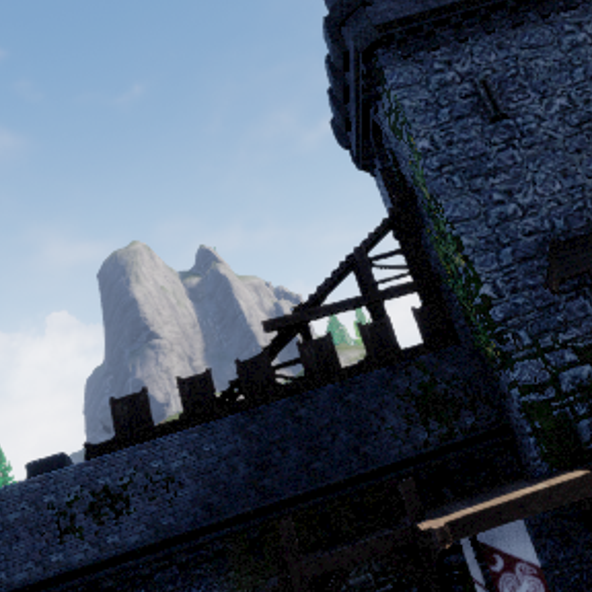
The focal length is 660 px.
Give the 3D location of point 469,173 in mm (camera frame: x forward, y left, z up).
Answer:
(19829, -5415, 3882)

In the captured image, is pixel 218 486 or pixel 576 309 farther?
pixel 218 486

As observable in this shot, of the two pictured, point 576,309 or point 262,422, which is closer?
point 576,309

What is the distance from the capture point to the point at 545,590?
14.9 meters

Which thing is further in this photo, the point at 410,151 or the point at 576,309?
the point at 410,151

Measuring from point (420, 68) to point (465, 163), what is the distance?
12.2 feet

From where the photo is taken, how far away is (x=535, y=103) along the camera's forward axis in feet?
66.1

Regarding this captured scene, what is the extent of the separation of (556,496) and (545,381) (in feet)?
13.6

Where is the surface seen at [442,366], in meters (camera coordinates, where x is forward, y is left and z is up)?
(20.62, -4.52, -1.95)

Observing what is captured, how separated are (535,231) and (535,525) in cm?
777

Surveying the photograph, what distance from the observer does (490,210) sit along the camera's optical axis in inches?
768

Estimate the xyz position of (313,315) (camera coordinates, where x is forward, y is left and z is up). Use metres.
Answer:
(22.28, -0.64, -0.44)

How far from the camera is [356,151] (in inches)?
1164

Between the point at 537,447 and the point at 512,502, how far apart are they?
3804mm

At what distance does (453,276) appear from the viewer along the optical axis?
2097 cm

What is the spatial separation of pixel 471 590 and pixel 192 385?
9763 mm

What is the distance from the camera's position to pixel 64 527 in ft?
64.4

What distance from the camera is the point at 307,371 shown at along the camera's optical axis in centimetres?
2153

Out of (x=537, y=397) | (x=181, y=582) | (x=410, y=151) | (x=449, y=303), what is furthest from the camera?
(x=449, y=303)

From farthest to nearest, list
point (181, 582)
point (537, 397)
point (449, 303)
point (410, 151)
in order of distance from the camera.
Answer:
1. point (449, 303)
2. point (410, 151)
3. point (181, 582)
4. point (537, 397)

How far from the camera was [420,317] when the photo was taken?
22.0 m

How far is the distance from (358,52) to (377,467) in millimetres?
13359

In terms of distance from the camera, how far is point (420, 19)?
68.3ft
